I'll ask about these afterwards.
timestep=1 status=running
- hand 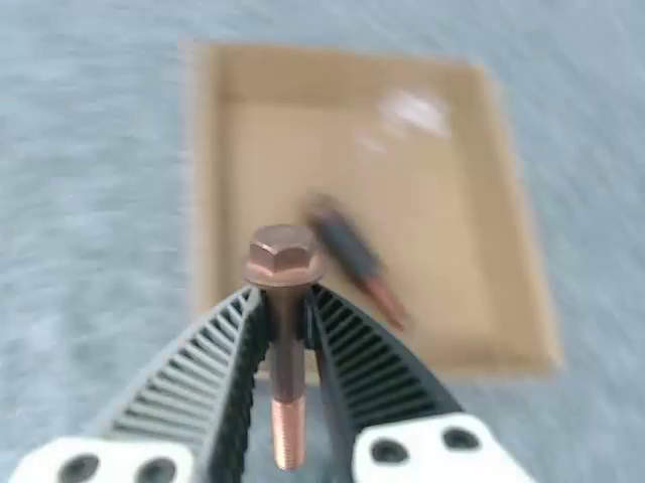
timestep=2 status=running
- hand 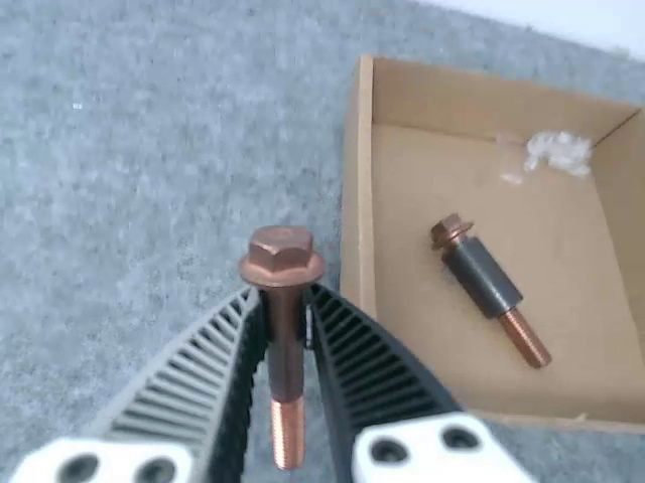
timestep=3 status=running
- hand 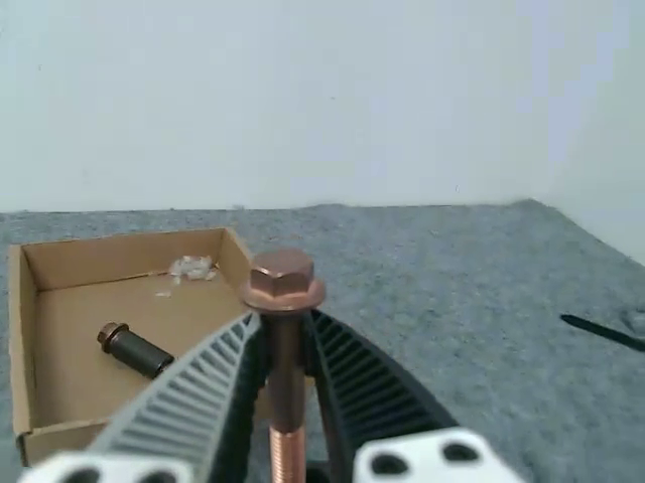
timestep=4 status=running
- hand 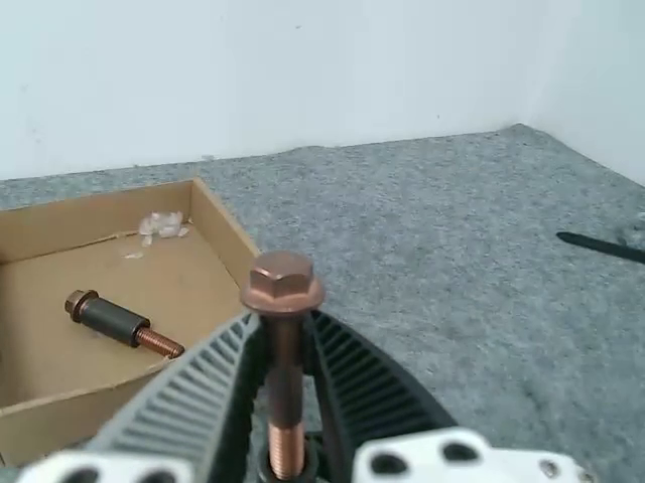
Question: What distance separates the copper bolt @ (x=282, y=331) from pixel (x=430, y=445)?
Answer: ~4.9 centimeters

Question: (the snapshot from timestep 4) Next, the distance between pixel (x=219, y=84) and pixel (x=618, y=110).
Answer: ~53.9 centimeters

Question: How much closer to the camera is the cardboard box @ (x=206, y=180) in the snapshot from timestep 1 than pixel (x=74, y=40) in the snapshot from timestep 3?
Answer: 21.3 centimeters

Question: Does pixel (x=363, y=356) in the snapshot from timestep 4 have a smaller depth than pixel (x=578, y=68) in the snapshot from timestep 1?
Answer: Yes

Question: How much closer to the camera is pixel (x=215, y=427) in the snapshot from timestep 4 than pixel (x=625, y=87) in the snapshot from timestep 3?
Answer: 55.6 centimeters

